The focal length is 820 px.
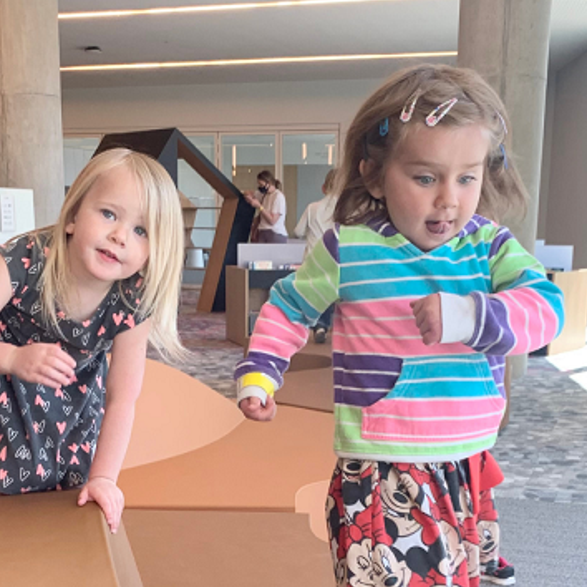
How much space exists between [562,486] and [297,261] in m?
4.71

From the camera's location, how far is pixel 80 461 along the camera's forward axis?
1.66m

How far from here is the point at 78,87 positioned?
15357mm

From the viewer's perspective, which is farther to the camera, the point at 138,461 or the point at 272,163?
the point at 272,163

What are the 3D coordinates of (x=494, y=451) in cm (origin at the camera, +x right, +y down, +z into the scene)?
(108, 85, 440)

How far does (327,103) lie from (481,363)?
14.2 metres

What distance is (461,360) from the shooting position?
1.28 metres

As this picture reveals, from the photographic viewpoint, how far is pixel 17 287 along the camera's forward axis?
5.14 ft

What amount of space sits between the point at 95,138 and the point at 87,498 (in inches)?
603

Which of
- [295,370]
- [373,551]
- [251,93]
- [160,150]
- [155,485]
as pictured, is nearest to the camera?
[373,551]

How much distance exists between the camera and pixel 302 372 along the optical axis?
4.16 metres

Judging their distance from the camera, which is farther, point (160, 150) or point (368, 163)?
point (160, 150)

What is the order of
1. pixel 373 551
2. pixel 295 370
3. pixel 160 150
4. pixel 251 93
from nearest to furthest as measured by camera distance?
1. pixel 373 551
2. pixel 295 370
3. pixel 160 150
4. pixel 251 93

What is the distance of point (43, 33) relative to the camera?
25.8 ft

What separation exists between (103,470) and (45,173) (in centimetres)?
694

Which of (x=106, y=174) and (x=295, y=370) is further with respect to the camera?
(x=295, y=370)

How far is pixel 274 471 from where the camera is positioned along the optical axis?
8.81 feet

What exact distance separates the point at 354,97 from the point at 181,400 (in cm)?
1248

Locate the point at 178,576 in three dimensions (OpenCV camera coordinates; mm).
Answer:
(-290, 711, 2006)

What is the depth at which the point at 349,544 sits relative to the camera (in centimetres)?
124

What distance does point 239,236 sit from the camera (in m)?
10.1

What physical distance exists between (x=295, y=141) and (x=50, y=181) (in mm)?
7927

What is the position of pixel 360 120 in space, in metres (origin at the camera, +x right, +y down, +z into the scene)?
(0.11, -0.28, 1.38)
